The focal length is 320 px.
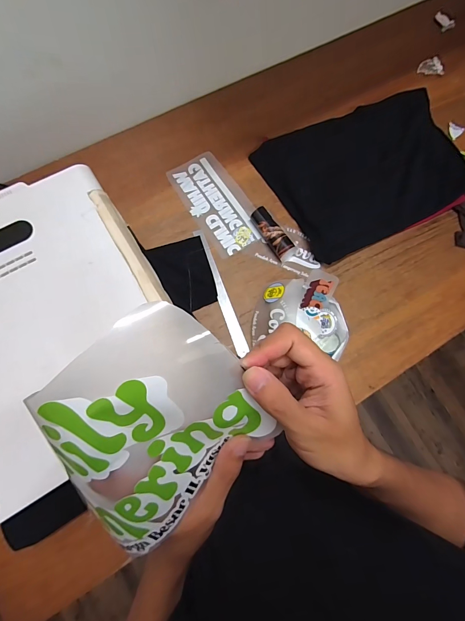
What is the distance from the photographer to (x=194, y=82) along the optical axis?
2.741ft

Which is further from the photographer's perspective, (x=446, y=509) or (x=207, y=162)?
(x=207, y=162)

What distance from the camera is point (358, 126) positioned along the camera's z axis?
2.679ft

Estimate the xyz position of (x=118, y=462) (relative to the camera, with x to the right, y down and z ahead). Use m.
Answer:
(-0.068, 0.090, 0.190)

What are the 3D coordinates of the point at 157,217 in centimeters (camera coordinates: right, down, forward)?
(-18.8, -23.4, 80.2)

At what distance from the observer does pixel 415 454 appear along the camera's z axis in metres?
1.480

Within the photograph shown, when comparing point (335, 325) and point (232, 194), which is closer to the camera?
point (335, 325)

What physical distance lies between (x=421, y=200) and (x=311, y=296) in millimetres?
414

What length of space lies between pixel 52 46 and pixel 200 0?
0.366 meters

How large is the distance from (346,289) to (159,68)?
0.703 m

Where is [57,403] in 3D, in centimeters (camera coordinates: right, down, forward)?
(-8.9, 4.7, 16.3)

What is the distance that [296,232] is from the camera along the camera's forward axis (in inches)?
31.71

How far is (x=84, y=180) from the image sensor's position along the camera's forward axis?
614 mm

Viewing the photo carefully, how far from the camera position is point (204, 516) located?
23.6 centimetres

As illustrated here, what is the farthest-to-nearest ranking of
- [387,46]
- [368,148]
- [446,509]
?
[387,46]
[368,148]
[446,509]

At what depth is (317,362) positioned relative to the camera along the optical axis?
0.711 ft

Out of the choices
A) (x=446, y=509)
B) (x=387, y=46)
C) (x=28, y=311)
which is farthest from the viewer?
(x=387, y=46)

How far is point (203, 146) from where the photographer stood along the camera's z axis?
2.805ft

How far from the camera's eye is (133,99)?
0.780m

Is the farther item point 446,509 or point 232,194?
point 232,194

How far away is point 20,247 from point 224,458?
55.9 centimetres

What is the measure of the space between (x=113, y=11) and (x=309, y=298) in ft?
2.345

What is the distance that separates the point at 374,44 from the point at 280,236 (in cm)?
67.7
